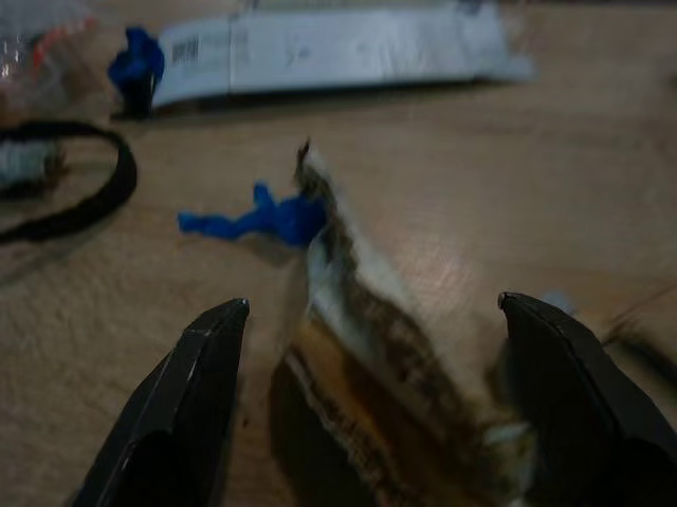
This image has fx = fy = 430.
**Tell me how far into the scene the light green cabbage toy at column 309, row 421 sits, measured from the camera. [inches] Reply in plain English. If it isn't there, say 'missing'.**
missing

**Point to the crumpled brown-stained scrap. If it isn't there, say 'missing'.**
column 391, row 358

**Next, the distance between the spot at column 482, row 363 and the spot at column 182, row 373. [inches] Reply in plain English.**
The Euclidean distance from the spot at column 482, row 363 to the spot at column 182, row 373 measures 3.0 inches.

